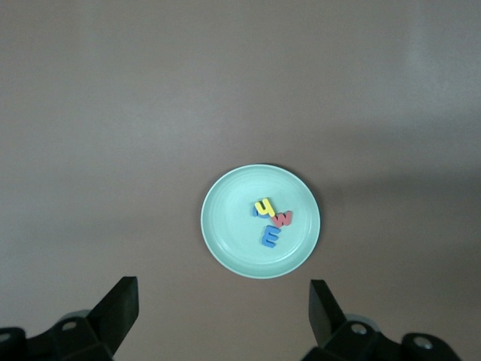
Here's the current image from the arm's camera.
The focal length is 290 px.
is the pale mint-green plate thinner than 34 cm across
a) Yes
b) No
=> a
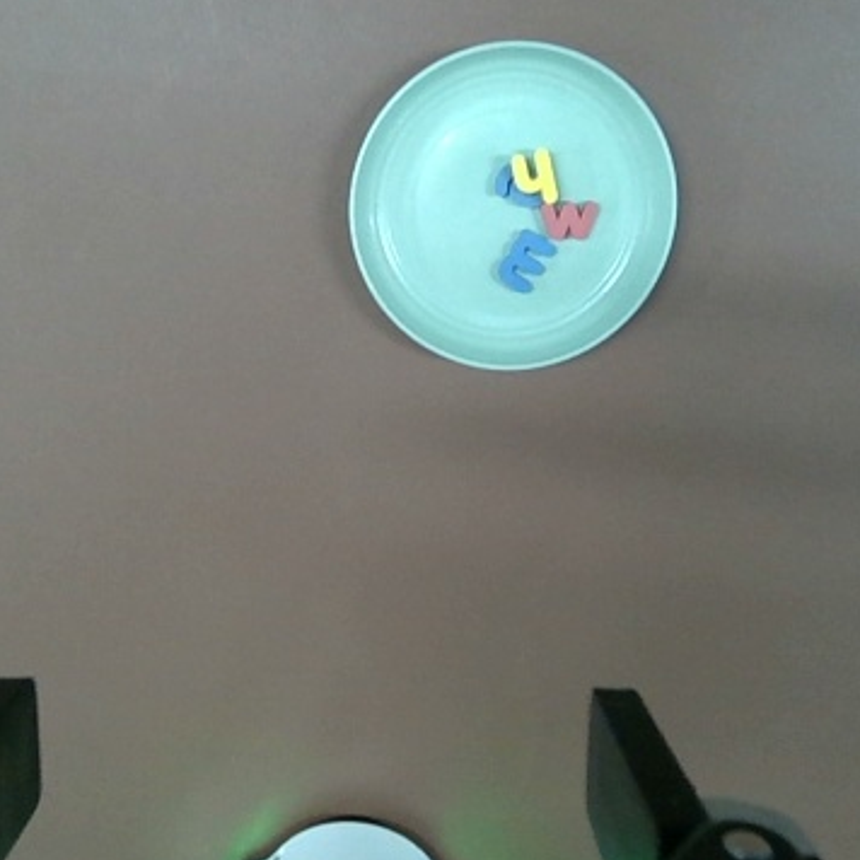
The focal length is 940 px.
is the blue plate thinner than 9 cm across
a) Yes
b) No
=> b
